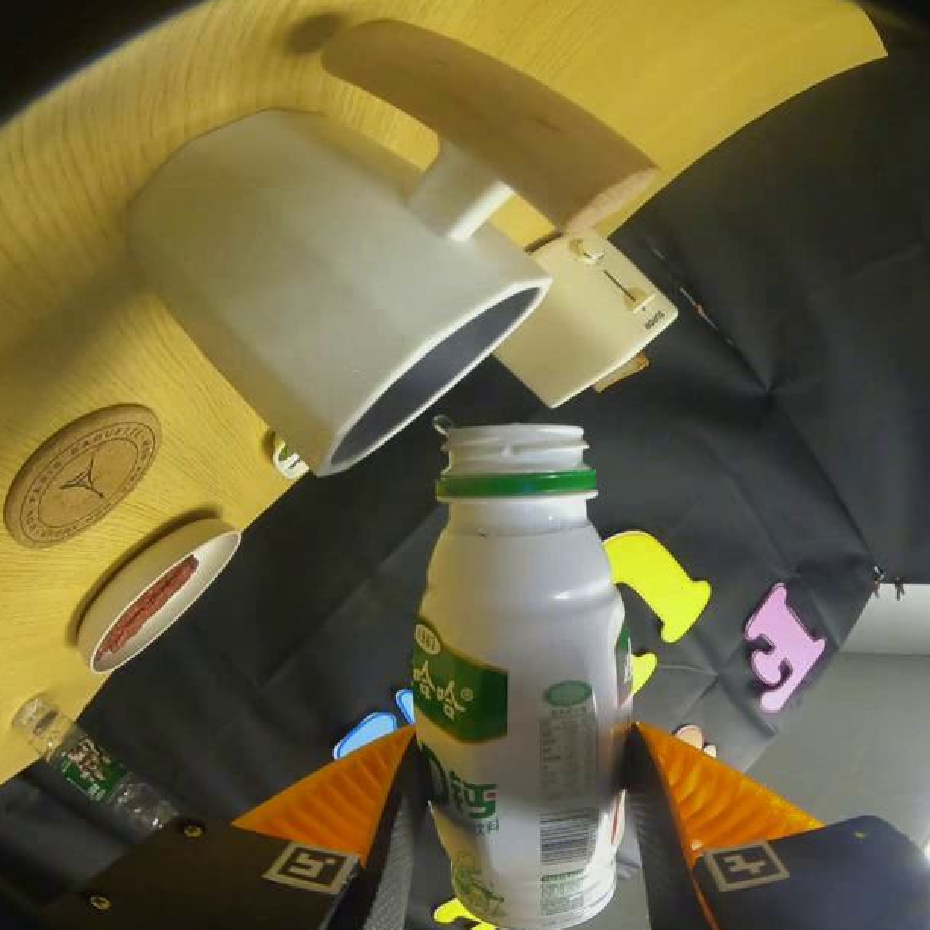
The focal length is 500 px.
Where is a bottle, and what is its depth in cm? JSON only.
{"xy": [519, 662], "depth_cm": 10.1}
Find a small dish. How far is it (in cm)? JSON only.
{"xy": [149, 581], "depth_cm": 27.6}
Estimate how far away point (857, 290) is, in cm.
74.7
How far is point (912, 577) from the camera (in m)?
1.409
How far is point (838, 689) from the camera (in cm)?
222.8
